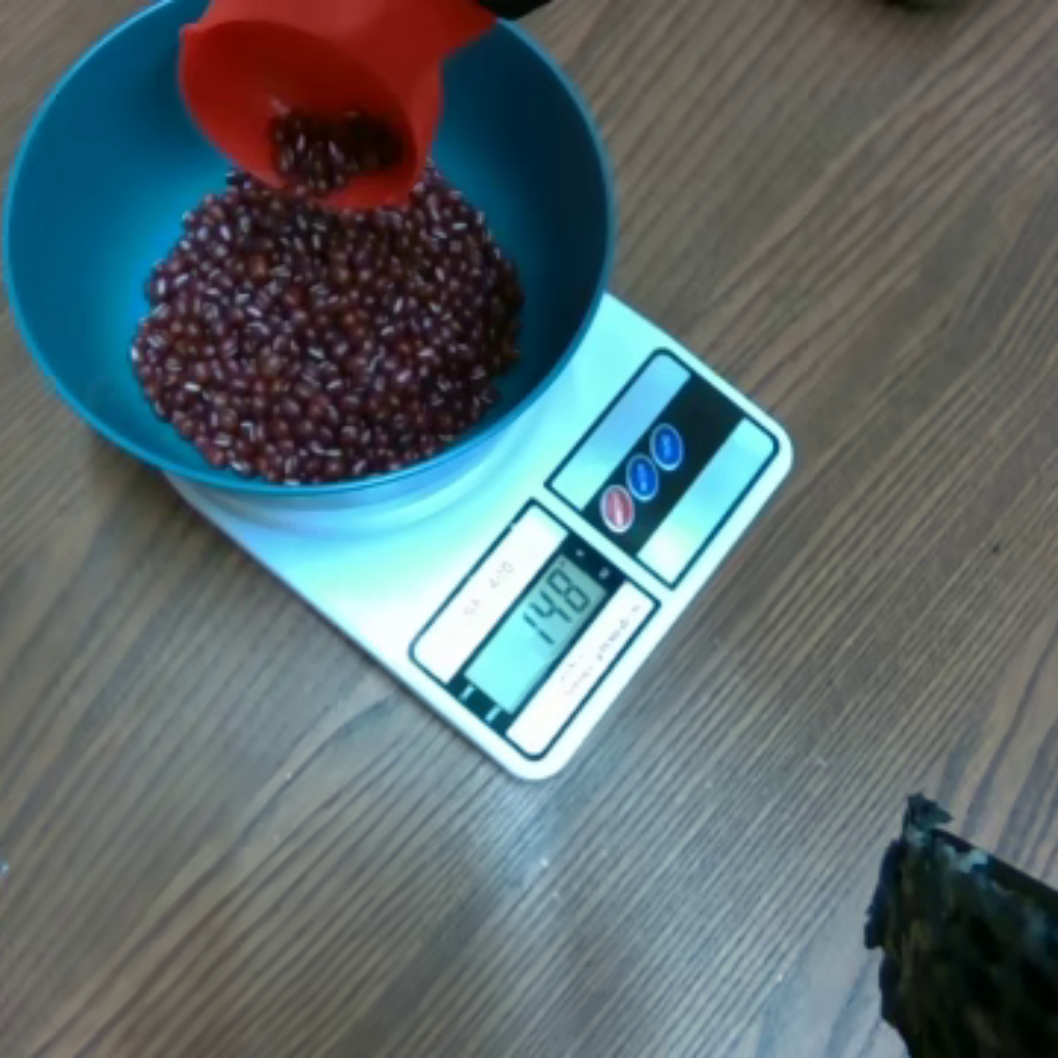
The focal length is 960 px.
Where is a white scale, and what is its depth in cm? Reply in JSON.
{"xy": [512, 568], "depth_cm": 31.3}
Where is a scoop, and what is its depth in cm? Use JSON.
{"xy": [277, 57], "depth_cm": 22.4}
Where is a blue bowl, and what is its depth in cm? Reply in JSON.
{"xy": [116, 166], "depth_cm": 29.6}
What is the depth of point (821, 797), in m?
0.312
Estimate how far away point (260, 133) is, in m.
0.251
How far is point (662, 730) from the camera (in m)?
0.318
